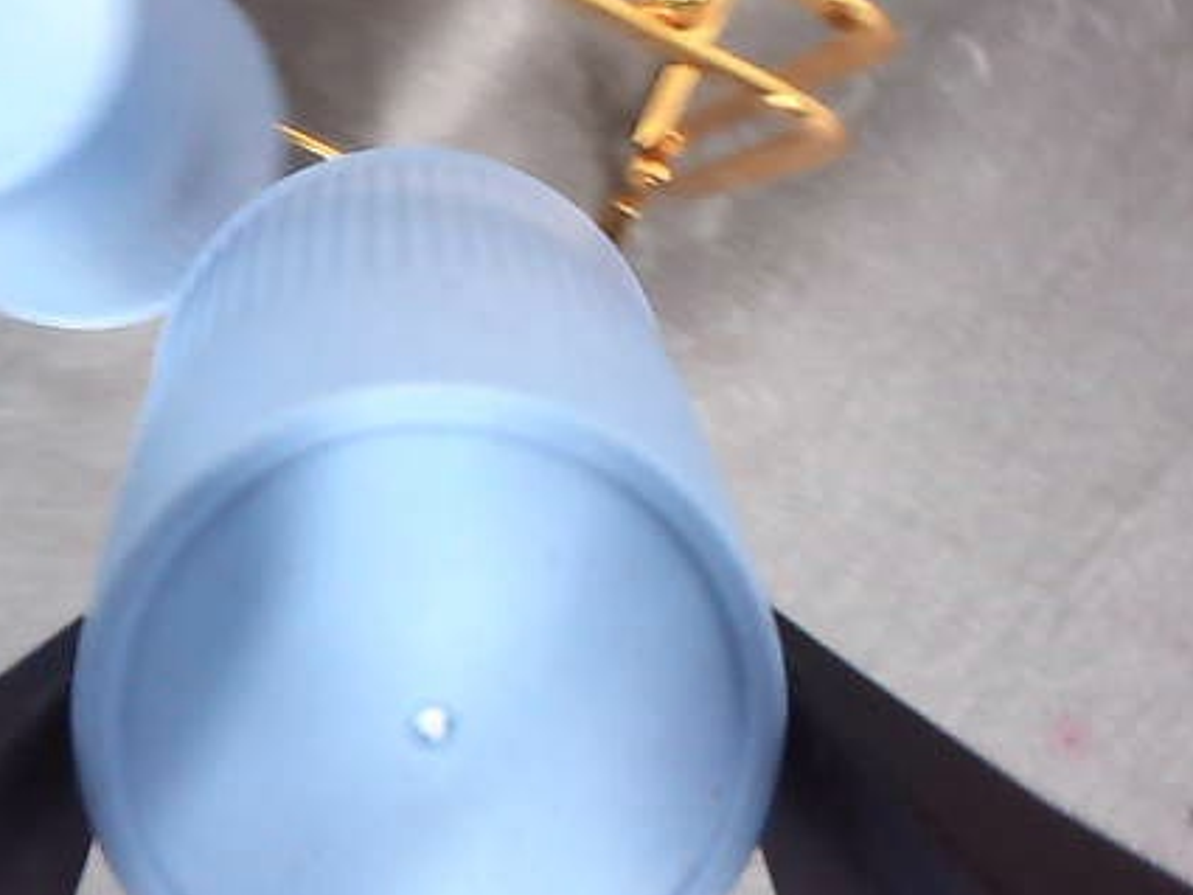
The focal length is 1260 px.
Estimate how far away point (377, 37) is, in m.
0.303
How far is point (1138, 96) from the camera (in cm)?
30.0
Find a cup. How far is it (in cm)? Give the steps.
Position in the image: (430, 685)
Edges: (102, 587), (759, 587)
Size in the image = 759 - 102 = 657 px
Physical size ≈ 4.9 cm
Depth = focal length * physical size / size in the image = 1260 * 4.9 / 657 = 9.4 cm
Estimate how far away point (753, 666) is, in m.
0.096
